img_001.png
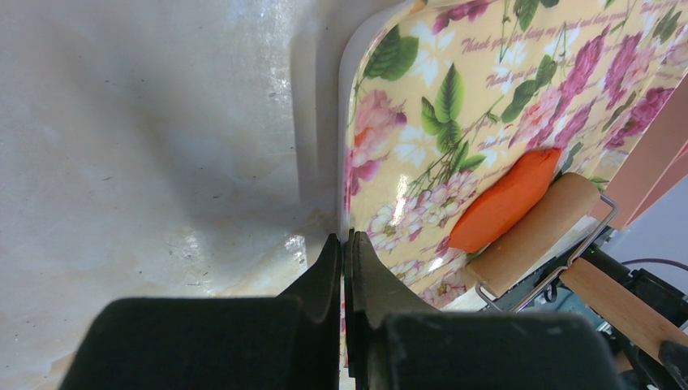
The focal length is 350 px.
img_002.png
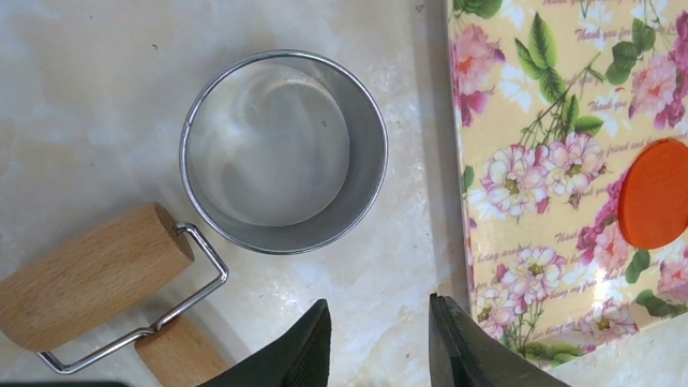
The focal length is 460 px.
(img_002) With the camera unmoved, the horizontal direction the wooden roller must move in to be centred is right.
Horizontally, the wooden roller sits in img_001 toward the right.
